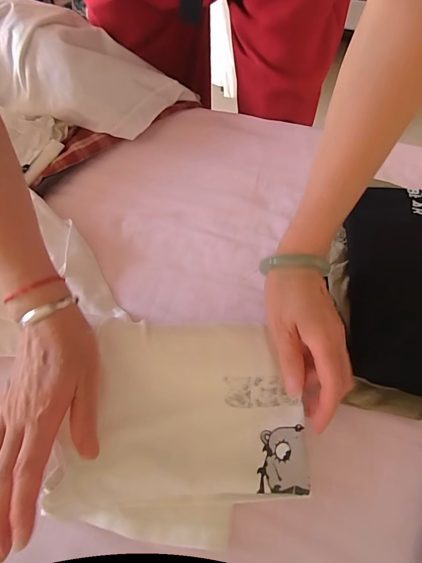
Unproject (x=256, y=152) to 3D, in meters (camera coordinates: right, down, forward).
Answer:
(0.069, -0.196, 0.484)

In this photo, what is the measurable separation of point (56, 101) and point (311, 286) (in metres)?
0.425

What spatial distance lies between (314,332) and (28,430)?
23.1 cm

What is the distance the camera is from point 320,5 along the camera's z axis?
41.6cm

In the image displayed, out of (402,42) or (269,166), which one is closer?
(402,42)

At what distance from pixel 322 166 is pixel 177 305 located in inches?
8.51

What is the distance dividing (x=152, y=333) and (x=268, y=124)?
0.380m

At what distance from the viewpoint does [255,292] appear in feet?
1.258

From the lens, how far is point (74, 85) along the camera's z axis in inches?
16.95

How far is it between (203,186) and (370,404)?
347 mm

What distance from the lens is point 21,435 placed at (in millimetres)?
232

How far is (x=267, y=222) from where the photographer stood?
1.416ft

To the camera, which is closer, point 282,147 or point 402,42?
point 402,42

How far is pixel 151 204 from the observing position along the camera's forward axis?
0.459 metres

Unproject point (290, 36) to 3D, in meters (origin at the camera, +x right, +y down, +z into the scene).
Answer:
(0.107, -0.333, 0.431)

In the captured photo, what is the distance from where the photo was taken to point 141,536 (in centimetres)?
27.2

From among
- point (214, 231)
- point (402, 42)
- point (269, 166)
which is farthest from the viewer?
point (269, 166)

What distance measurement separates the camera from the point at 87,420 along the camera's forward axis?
0.808 feet

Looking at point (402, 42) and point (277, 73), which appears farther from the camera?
point (277, 73)

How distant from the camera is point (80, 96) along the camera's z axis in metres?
0.433

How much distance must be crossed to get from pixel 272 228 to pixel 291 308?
0.179 meters

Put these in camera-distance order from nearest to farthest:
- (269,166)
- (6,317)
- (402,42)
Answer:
(402,42), (6,317), (269,166)

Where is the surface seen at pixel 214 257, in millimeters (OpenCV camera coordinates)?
(4, -30, 408)
